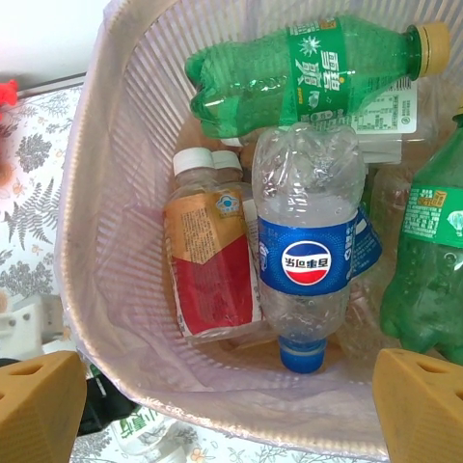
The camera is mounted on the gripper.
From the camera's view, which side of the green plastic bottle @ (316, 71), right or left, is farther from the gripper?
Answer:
Right
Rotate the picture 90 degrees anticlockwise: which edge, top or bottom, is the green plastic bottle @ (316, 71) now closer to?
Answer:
Top
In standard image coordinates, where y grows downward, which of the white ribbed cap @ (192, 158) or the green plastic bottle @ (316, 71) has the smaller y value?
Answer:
The green plastic bottle
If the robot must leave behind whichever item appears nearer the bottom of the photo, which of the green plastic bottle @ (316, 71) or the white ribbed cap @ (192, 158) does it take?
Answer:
The green plastic bottle
